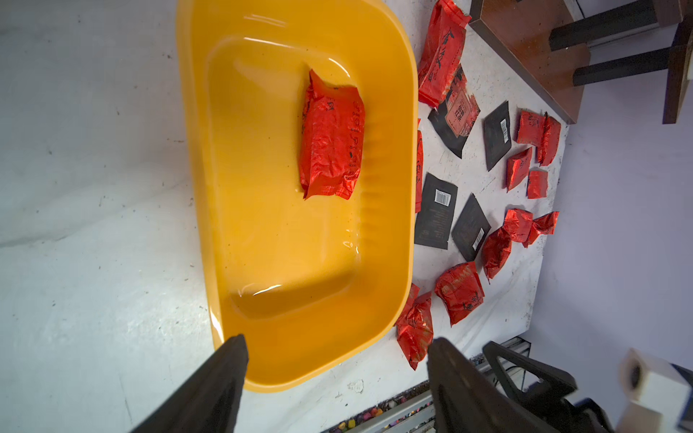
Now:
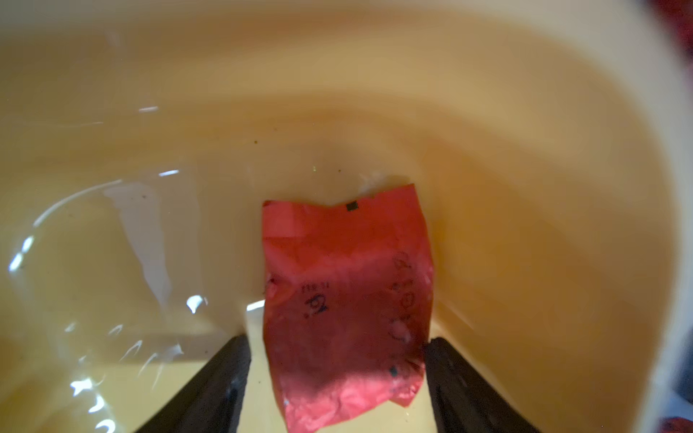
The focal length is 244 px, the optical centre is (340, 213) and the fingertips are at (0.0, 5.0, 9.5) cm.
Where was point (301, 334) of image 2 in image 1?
[323, 117]
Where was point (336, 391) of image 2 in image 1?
[331, 153]
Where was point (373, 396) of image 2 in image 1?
[342, 167]
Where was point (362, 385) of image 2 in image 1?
[340, 155]
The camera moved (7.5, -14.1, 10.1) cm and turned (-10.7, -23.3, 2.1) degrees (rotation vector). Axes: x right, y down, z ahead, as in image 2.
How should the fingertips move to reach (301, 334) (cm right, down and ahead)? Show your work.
Match in image 1: (323, 117)
Lens distortion: small, but non-square pixels can throw off triangulation
Estimated depth ≈ 7.9 cm
Right of the camera ≈ -1.3 cm
Down from the camera ≈ 3.7 cm
Offset = (right, down, depth) − fingertips = (-1.3, 3.7, 7.9) − (0.0, 5.0, 9.5) = (-1.3, -1.3, -1.6) cm
Would the fingertips close on that exact spot? no
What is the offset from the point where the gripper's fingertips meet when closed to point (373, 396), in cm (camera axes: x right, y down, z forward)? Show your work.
Match in image 1: (342, 167)
Lens distortion: small
Without the rotation = (342, 167) rotated by (10.7, 23.3, -2.1) degrees = (448, 108)
Shift in y = 108 − 396 = -288 px
Pixels from centre = 108 − 213 = -105 px
Depth = (focal length × move down − pixels from centre × move ahead) / shift = (244 × (-14.1) − (-105) × 10.1) / (-288) = (-3440.4 − (-1060.5)) / (-288) = -2379.9 / (-288) = 8.3 cm
Right of the camera ≈ 1.1 cm
Down from the camera ≈ 5.8 cm
Offset = (right, down, depth) − fingertips = (1.1, 5.8, 8.3) − (0.0, 5.0, 9.5) = (1.1, 0.8, -1.2) cm
Would the fingertips close on that exact spot? yes
